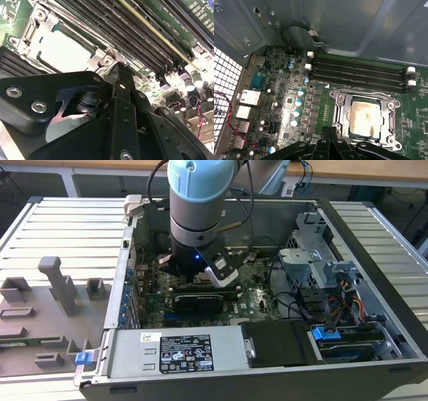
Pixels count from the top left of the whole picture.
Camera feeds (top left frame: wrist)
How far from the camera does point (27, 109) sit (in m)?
0.067

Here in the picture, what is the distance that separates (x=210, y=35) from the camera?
0.419ft

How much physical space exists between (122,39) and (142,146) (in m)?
0.095

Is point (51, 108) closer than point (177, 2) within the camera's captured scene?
Yes

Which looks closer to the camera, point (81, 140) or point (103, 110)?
point (81, 140)

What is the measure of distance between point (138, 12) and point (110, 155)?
0.107 m

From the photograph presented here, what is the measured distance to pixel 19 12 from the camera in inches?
5.90

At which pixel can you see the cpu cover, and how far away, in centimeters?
[36,20], 14.8 centimeters

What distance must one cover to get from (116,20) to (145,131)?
0.089 meters

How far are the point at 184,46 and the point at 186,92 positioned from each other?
5.8 centimetres

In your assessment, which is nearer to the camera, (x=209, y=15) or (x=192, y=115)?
(x=209, y=15)

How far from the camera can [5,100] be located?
65 millimetres

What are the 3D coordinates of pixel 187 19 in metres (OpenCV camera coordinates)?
(0.056, -0.042, 0.119)

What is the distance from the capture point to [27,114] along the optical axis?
0.213ft

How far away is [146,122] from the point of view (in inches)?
3.75

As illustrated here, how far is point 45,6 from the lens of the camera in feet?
0.454

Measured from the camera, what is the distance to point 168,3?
11.4cm

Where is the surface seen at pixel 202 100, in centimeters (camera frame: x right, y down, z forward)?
(10.1, 2.3, 18.1)
